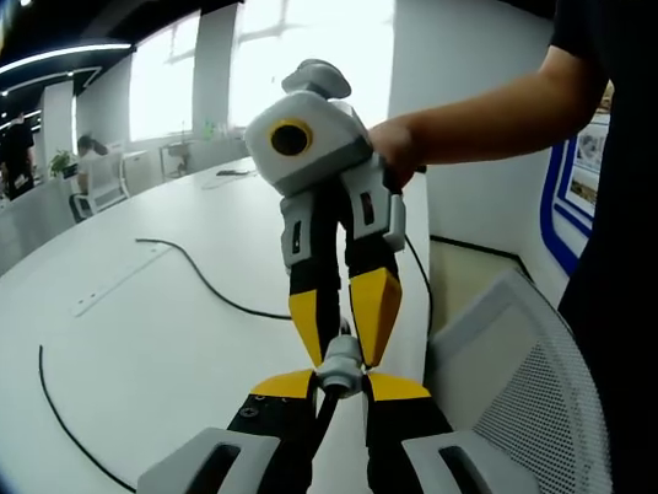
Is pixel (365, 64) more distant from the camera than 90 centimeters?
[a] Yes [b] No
a
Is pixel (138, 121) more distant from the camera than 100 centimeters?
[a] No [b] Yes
b
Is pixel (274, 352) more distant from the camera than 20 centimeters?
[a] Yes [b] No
a
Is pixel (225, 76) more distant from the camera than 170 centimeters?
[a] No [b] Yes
b
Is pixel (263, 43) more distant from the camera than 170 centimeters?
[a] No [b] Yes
b
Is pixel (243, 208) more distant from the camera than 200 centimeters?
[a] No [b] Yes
a
